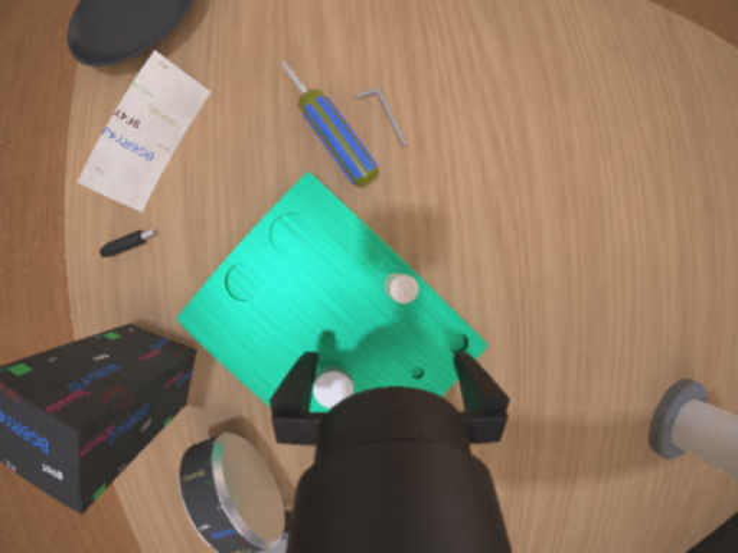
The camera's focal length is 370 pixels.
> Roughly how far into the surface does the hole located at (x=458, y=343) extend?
0.9 cm
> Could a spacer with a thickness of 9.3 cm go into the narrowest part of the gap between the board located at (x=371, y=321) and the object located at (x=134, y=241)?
No
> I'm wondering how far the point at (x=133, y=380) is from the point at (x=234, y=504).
9.0 cm
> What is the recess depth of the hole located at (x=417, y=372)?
0.6 cm
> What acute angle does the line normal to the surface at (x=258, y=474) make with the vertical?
90 degrees
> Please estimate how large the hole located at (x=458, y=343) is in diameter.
1.5 cm
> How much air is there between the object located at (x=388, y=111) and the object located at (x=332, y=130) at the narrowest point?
2.0 cm
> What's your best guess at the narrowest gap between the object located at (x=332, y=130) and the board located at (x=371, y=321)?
1.4 cm
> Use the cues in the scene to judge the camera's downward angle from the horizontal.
84 degrees
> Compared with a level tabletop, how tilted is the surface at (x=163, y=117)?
51 degrees
